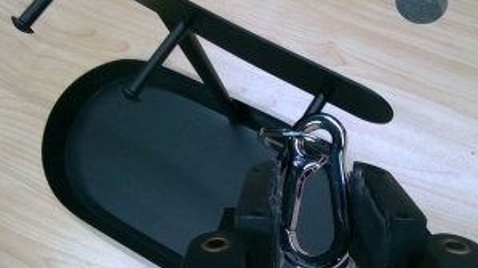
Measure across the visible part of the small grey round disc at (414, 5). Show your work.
Physical span ~ 4.9 cm
Endpoints: (395, 5), (446, 5)
Apparent span = 446 - 395 = 51 px
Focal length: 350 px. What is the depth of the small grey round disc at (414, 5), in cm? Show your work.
Depth = focal length * physical span / apparent span = 350 * 4.9 / 51 = 33.6 cm
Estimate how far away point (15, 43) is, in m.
0.365
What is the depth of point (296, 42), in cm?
34.2
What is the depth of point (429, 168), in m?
0.308
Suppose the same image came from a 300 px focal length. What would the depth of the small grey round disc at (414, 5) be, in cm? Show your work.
Depth = focal length * physical span / apparent span = 300 * 4.9 / 51 = 28.8 cm
